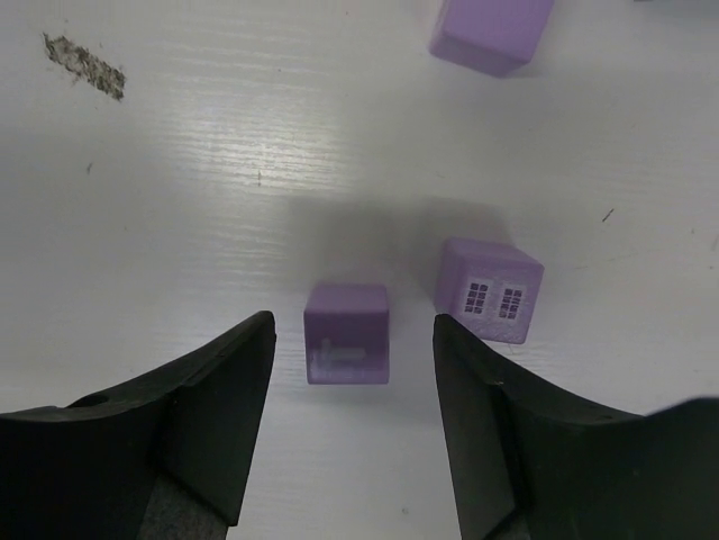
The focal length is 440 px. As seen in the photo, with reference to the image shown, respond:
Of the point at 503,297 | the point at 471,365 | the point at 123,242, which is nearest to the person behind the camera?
the point at 471,365

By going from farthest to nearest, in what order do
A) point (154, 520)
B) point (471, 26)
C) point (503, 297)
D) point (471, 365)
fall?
point (503, 297)
point (471, 26)
point (471, 365)
point (154, 520)

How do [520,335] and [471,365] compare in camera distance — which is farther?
[520,335]

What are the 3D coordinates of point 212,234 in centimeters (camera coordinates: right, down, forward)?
(-6.2, -1.3, 17.4)

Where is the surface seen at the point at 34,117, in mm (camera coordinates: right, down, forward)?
(-125, -56, 163)

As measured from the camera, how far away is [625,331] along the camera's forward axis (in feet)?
0.609

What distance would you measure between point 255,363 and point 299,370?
67 mm

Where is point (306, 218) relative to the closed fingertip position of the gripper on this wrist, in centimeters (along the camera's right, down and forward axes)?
(-1.9, -3.8, 2.4)

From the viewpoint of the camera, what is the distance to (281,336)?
18.5cm

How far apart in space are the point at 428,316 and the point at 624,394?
9.6cm

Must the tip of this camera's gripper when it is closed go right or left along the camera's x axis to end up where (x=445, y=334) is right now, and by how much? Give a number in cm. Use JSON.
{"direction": "right", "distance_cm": 2.8}

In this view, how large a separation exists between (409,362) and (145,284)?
11.4 centimetres

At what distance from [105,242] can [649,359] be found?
0.765 ft

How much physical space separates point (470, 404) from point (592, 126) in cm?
12.5

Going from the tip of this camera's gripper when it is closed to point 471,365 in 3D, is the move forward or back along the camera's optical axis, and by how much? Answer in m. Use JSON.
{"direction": "back", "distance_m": 0.052}

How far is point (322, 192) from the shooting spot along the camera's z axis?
170 mm

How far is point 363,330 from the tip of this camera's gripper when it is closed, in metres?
0.006

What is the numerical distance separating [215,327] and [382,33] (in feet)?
0.433

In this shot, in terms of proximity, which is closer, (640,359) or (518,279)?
(518,279)

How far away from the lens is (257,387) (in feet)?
0.420

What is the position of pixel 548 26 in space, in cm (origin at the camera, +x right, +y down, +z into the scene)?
(6.4, -8.6, 15.6)

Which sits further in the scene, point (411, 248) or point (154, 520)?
point (411, 248)

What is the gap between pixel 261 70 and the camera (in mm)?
159

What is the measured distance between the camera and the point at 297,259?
177 millimetres

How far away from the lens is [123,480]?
0.060 m

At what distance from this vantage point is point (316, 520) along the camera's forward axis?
0.687 ft

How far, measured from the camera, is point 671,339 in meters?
0.187
